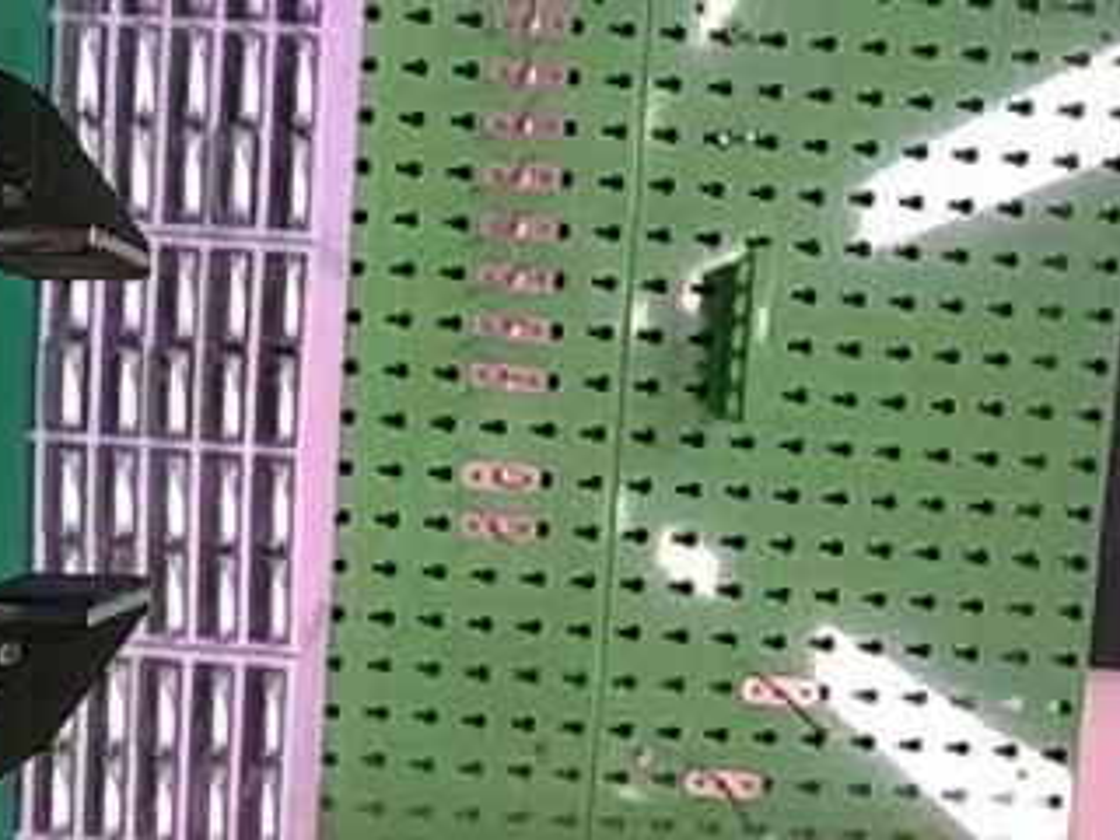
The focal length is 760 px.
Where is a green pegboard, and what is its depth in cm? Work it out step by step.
Location: (750, 638)
Edges: (346, 401), (1108, 438)
Apparent size = √((1108 − 346)² + (438 − 401)²) = 763 px
Real size ≈ 75.6 cm
Depth = focal length × real size ÷ apparent size = 760 × 75.6 ÷ 763 = 75.3 cm
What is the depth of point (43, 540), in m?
0.602
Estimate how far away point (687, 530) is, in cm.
75.0
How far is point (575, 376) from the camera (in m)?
0.745
